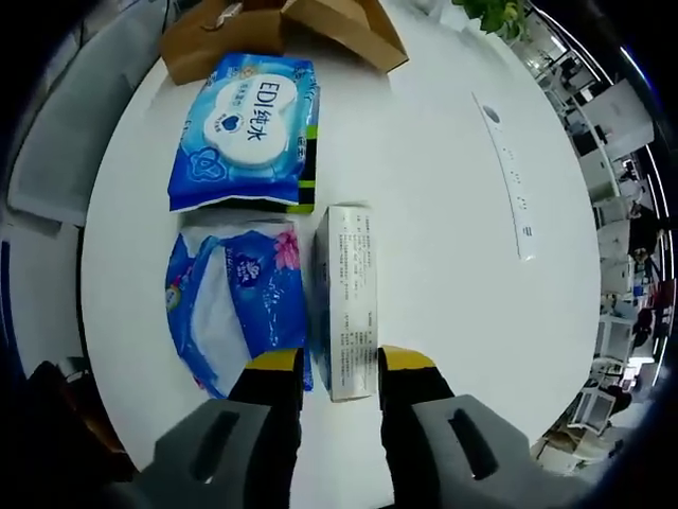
Prompt: Estimate the real-world distance between the spot at pixel column 289, row 311 and the spot at pixel column 167, row 228. [millimetres] A rough figure will do.
Response: 145 mm

Prompt: Depth of the spot at pixel column 289, row 311 from the viewer? [millimetres] A rough figure will do.
Response: 129 mm

Prompt: Could you estimate how far the spot at pixel column 167, row 228 is from the camera? [millimetres] A rough figure will do.
Response: 161 mm

Prompt: Okay, how far behind the spot at pixel column 210, row 168 does the spot at pixel column 273, row 111 sit? [millimetres] A rough figure will do.
Response: 21 mm

